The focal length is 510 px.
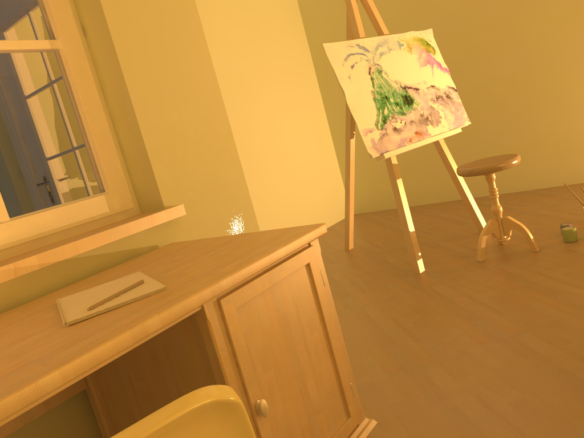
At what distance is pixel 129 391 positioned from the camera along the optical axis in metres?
1.38

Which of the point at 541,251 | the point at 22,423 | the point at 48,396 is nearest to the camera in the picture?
the point at 48,396

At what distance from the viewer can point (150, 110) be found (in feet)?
6.05

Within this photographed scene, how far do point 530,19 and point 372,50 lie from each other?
5.71ft

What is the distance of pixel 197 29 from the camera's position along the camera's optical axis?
207 centimetres

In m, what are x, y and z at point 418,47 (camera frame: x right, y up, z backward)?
(0.85, 1.15, -3.41)

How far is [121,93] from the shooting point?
1.81 m

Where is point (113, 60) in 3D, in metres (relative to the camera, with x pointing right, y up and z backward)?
(-0.63, 0.56, -1.78)

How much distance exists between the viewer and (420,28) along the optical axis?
4.53 metres

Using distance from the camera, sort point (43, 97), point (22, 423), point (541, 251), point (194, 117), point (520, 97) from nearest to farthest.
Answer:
point (22, 423)
point (43, 97)
point (194, 117)
point (541, 251)
point (520, 97)

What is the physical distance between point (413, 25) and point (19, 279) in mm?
4118

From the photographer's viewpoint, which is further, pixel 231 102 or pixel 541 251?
pixel 231 102

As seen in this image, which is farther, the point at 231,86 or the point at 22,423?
the point at 231,86

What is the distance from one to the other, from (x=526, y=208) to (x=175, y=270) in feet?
10.7

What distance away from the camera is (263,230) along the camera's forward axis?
4367mm

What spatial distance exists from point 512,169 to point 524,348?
2.90 m

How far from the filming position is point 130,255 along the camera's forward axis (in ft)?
5.63

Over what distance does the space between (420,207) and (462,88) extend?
1.16 m

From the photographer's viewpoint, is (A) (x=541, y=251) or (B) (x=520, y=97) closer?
(A) (x=541, y=251)

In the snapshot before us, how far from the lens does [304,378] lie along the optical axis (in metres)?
1.28

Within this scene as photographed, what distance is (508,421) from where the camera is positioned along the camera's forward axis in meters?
1.50

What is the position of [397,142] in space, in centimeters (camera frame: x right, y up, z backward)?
(64, 46, -305)

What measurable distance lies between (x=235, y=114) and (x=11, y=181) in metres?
2.80
